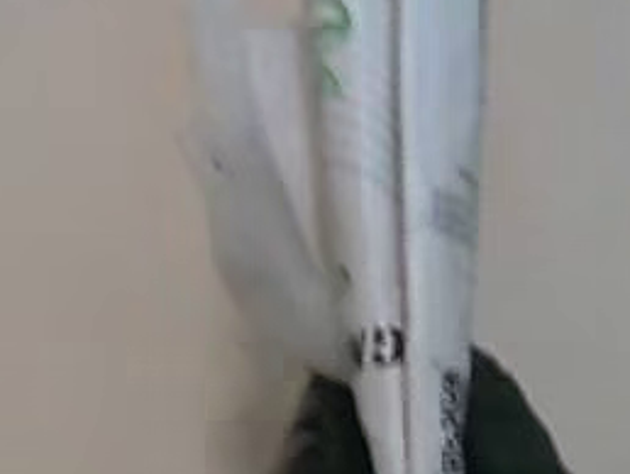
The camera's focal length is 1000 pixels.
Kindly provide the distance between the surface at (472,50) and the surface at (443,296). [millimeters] about 24 mm
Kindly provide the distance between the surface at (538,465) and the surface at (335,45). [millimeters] about 40 mm
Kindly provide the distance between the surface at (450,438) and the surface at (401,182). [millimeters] about 22 mm
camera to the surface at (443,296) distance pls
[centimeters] about 7.8 cm
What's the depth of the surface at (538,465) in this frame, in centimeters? about 7.0 cm
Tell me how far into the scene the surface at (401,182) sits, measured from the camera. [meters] about 0.082 m
